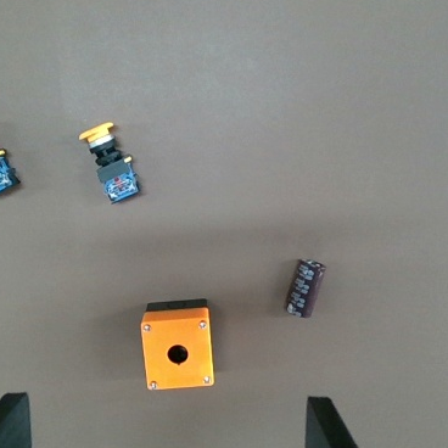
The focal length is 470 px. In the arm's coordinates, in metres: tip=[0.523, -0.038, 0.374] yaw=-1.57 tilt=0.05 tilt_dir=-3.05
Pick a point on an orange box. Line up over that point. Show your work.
Orange box: pixel (175, 347)
Where the gripper would land: (189, 234)
Gap right in the picture ≈ -0.017 m
Gap up in the picture ≈ -0.116 m
Picture right, in the arm's axes = (cos(yaw), sin(yaw)) = (cos(-1.57), sin(-1.57)) = (0.001, -1.000)
Picture up, in the arm's axes = (-sin(yaw), cos(yaw)) = (1.000, 0.001)
Move = gap right × picture right + gap up × picture up = -0.017 × (0.001, -1.000) + (-0.116) × (1.000, 0.001) = (-0.116, 0.017) m
Target = tip + move = (0.523, -0.038) + (-0.116, 0.017) = (0.407, -0.021) m
Length of the move = √((-0.116)² + 0.017²) = 0.117 m
Already lined up (within 0.02 m)? 0.117 ≥ 0.02, so no
